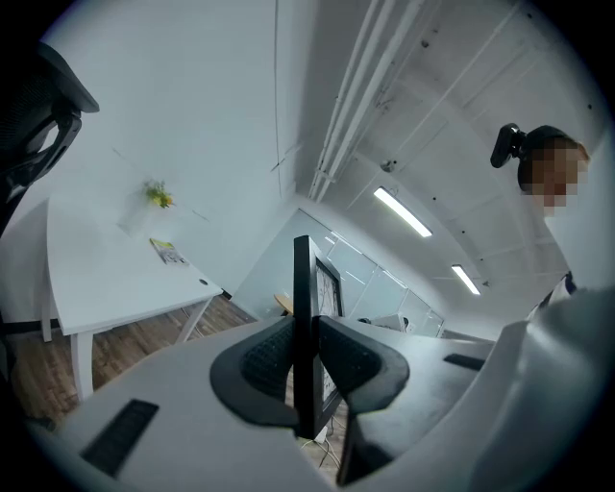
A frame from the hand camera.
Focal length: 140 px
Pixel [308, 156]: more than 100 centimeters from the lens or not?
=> Yes
